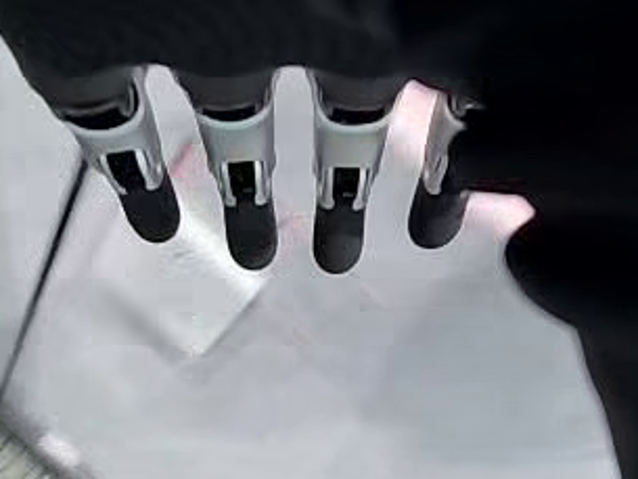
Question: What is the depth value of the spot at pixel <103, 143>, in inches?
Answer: Looks like 5.9 inches.

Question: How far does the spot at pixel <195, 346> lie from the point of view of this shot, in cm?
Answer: 47.6 centimetres.

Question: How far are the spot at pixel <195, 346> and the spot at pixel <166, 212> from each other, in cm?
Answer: About 31.7 centimetres, straight-line.

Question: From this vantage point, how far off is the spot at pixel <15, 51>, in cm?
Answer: I'd say 9.9 centimetres.

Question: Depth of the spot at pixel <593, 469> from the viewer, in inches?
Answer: Close to 13.6 inches.

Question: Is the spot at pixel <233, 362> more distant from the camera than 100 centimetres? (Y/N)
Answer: N.

